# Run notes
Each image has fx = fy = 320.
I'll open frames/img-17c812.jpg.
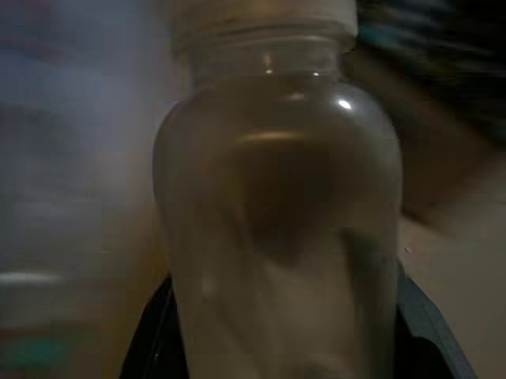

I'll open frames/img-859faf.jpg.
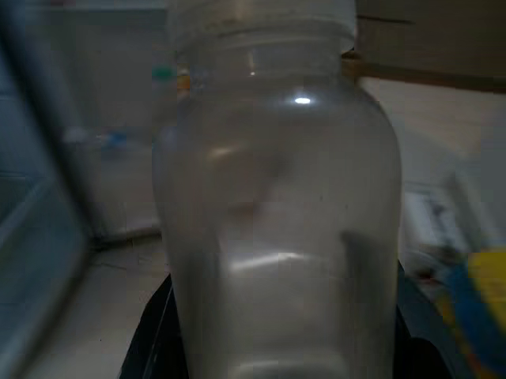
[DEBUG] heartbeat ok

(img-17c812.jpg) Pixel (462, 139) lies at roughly 93.0 centimeters from the camera.
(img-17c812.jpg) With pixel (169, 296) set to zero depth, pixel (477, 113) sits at 85.4 centimeters.
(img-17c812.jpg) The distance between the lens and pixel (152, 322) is 7.0 centimeters.
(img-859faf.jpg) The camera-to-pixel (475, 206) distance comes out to 100.8 centimeters.
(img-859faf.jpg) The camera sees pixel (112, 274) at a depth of 90.1 centimeters.
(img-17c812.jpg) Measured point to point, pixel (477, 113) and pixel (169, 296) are 111.0 centimeters apart.
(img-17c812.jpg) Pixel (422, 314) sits 6.8 centimeters from the camera.
